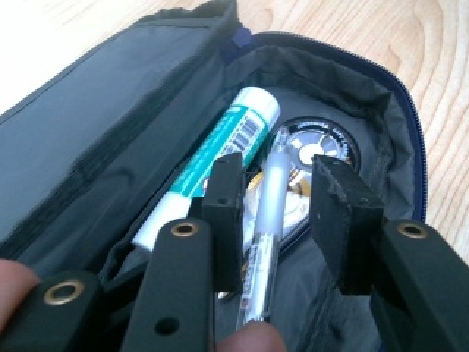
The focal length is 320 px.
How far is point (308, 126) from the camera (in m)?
0.160
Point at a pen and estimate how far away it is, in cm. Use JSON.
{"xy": [270, 209], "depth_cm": 13.1}
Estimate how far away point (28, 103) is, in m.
0.170
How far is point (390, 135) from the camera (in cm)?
16.2
